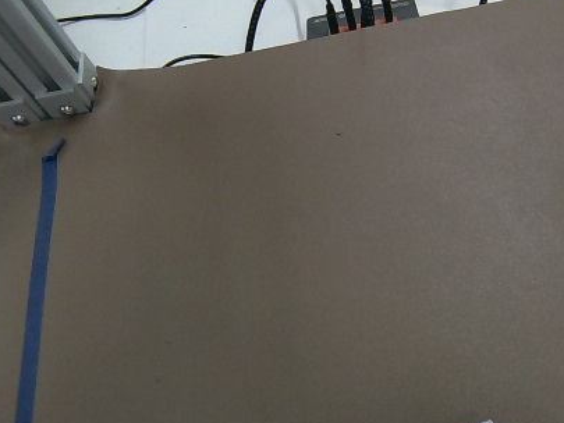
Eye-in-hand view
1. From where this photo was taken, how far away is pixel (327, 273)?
~34.8 cm
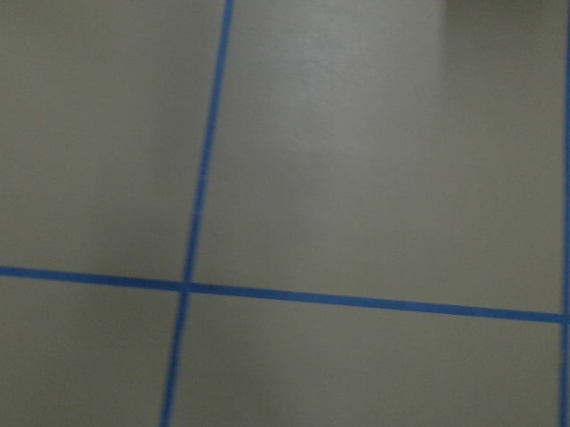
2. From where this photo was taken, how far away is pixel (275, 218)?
~43.5 cm
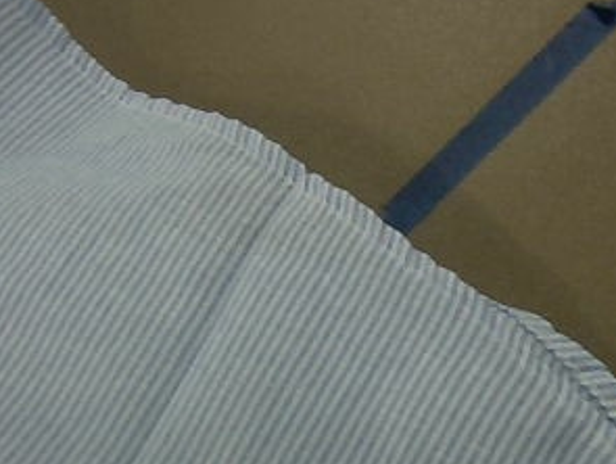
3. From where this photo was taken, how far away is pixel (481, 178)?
~22.7 cm
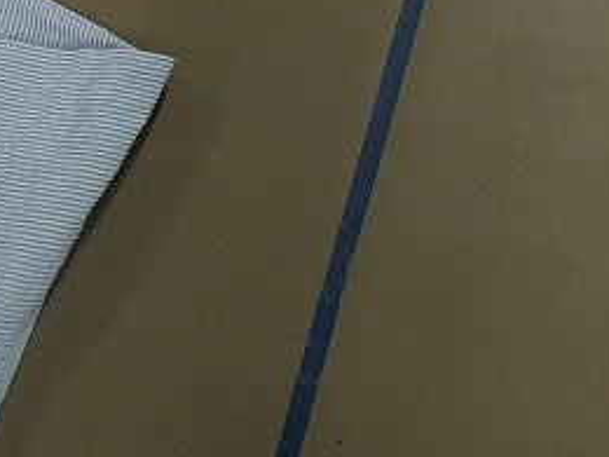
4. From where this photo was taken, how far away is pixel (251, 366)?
~48.5 cm
